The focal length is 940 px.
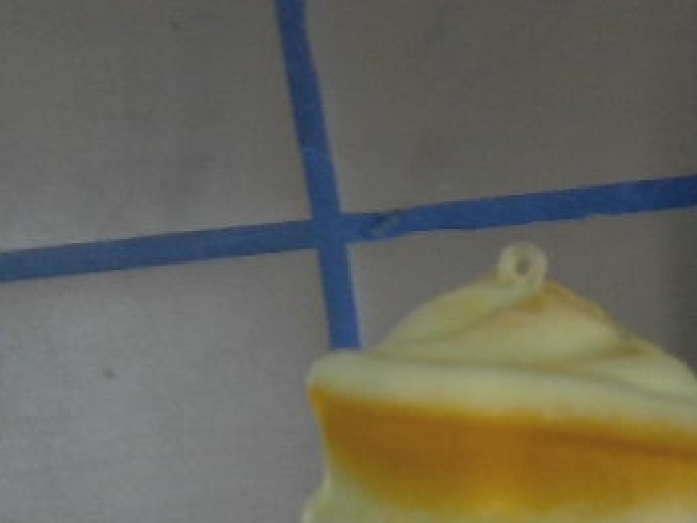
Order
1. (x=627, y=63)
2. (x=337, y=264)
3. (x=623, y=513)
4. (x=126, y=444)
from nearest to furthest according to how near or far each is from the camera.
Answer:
(x=623, y=513)
(x=627, y=63)
(x=337, y=264)
(x=126, y=444)

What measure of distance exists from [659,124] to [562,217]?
0.04 metres

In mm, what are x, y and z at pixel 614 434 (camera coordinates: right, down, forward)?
(34, 22, 118)

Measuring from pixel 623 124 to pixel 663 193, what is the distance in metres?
0.03

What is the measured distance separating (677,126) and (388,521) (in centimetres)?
21.2

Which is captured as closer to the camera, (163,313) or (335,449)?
(335,449)

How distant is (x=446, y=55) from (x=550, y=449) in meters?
0.20

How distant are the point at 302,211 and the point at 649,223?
0.368 feet

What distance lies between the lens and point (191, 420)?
329 millimetres

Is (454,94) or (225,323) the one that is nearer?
(454,94)

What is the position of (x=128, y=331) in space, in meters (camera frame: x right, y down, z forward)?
(-0.074, 0.024, 0.324)

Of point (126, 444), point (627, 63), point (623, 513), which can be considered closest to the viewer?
point (623, 513)

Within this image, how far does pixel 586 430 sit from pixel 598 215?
19.4 cm

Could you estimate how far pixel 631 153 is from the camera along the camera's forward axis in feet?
0.97

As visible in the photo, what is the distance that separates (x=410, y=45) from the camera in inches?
11.66

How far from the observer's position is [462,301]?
147mm

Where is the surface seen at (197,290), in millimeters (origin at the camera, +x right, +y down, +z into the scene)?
(-50, 10, 319)

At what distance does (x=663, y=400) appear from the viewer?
122 millimetres

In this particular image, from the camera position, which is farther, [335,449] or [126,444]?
[126,444]

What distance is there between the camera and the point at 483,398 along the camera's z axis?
0.12 metres

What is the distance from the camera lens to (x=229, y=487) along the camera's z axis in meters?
0.33

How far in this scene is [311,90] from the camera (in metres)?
0.30

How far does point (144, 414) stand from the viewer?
0.33 meters
